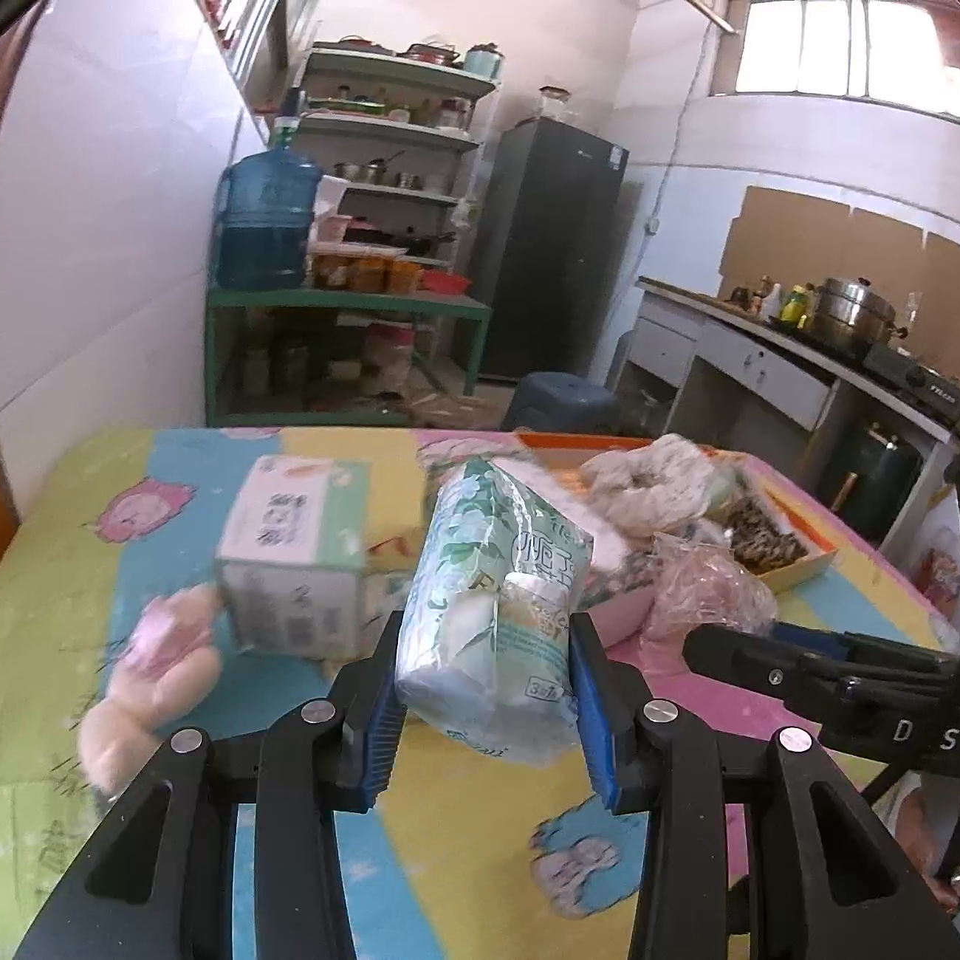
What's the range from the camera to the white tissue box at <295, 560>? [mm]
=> 177 mm
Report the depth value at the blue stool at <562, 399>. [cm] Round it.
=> 122 cm
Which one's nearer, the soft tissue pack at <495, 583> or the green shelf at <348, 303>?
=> the soft tissue pack
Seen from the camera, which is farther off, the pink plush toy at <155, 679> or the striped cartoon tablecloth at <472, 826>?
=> the striped cartoon tablecloth
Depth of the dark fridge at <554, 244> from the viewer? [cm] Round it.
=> 209 cm
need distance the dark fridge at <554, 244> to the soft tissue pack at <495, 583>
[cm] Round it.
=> 243 cm
